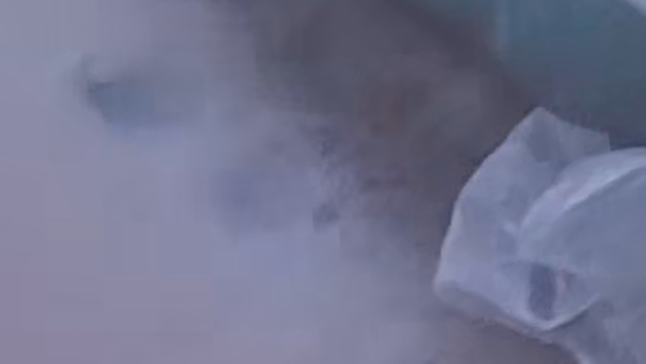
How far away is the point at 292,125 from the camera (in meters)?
1.694

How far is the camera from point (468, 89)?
156.9 cm

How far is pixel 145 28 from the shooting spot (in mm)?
1962

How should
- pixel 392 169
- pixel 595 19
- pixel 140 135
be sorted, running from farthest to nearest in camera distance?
pixel 140 135 → pixel 392 169 → pixel 595 19

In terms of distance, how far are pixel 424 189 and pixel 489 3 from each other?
30.4cm

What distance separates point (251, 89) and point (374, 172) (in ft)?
1.037

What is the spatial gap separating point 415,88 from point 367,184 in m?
0.177

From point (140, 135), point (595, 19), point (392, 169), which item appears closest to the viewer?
point (595, 19)

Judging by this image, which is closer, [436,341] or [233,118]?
[436,341]

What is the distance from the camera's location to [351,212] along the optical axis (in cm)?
155.7

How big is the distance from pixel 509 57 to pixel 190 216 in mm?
554

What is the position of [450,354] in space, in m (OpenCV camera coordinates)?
(0.178, 0.240, 1.395)

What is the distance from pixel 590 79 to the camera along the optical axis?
1440 millimetres

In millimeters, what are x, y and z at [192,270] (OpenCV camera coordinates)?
(-191, 131, 1505)

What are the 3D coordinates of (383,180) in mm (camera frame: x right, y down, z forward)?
(96, -2, 1583)

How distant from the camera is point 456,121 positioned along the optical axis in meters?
1.561

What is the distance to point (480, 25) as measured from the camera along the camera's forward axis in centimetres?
156.7

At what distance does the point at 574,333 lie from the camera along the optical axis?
1370 millimetres

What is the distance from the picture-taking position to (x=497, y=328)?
1413 mm

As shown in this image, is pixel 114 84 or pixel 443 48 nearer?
pixel 443 48

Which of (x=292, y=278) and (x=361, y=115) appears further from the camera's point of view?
(x=361, y=115)

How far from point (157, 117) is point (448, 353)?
0.706 metres

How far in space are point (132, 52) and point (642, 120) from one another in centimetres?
97.7
